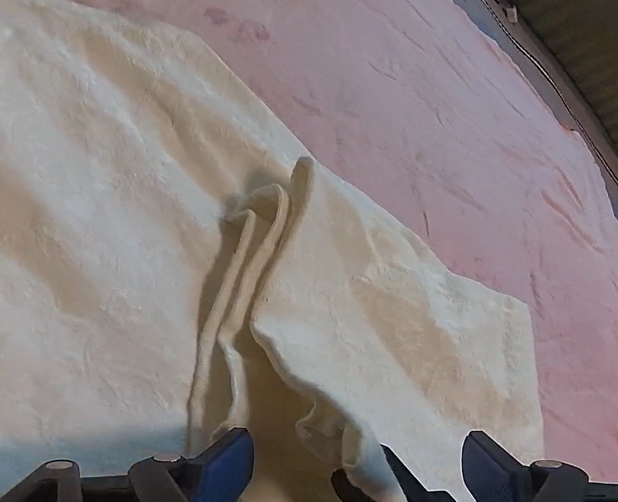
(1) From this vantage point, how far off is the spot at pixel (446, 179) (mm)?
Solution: 386 mm
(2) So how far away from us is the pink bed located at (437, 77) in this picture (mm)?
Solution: 473 mm
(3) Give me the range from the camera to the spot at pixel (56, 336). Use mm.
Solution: 151 mm
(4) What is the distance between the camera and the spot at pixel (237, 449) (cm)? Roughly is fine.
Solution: 13 cm
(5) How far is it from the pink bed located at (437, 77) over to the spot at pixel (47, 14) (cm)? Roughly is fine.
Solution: 39 cm
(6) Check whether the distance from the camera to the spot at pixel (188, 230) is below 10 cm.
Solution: no
